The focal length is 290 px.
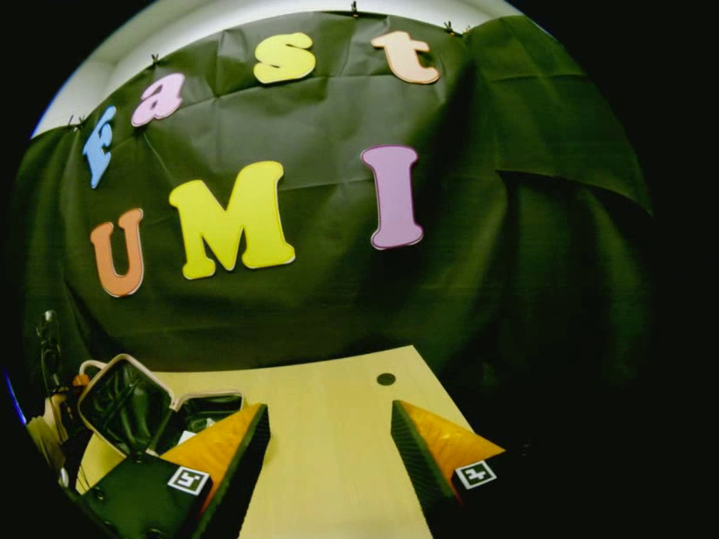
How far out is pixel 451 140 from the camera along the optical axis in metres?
0.835

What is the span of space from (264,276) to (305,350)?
12.05 inches

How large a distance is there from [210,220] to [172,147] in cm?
33.3

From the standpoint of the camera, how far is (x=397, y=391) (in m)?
0.736

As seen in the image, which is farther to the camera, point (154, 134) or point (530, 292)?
point (530, 292)

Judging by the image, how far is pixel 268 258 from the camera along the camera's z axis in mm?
794

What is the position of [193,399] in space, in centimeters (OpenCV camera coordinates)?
(-44.9, 39.0, 61.2)

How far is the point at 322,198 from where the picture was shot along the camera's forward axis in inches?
30.74

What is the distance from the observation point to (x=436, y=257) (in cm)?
90.8

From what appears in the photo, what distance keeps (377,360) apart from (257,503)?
0.630 metres

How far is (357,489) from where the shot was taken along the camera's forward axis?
406 millimetres

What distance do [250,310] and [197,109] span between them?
768 millimetres

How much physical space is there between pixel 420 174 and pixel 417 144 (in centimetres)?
10.9

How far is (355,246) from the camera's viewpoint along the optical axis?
81.9cm

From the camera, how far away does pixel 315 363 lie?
0.901 meters

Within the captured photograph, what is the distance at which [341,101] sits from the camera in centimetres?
73.4

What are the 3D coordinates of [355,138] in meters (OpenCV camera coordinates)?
(0.002, -0.435, 0.761)

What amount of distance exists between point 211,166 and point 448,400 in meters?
0.998

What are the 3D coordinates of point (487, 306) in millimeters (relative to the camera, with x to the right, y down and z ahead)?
(480, 138, 994)
